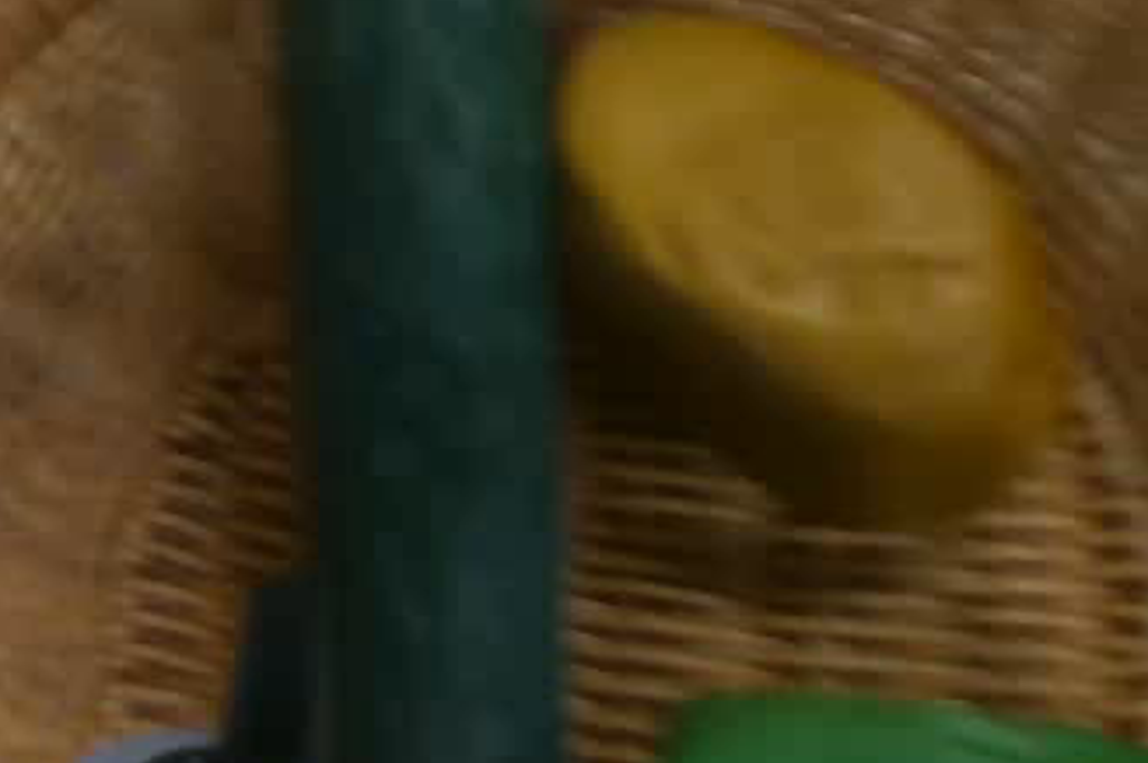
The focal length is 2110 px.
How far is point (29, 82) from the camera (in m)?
0.339
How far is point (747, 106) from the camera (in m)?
0.311
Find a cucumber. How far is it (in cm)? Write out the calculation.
Pixel: (418, 113)
Endpoints: (295, 270), (554, 259)
Size in the image = sqrt((554 - 295)**2 + (270 - 259)**2) = 259 px
Real size ~ 3.7 cm
Distance = focal length * real size / size in the image = 2110 * 3.7 / 259 = 30.1 cm
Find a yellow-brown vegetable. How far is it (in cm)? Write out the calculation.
Pixel: (817, 267)
Endpoints: (589, 40), (1017, 468)
Size in the image = sqrt((1017 - 589)**2 + (468 - 40)**2) = 605 px
Real size ~ 8.9 cm
Distance = focal length * real size / size in the image = 2110 * 8.9 / 605 = 31.0 cm
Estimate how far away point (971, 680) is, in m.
0.335
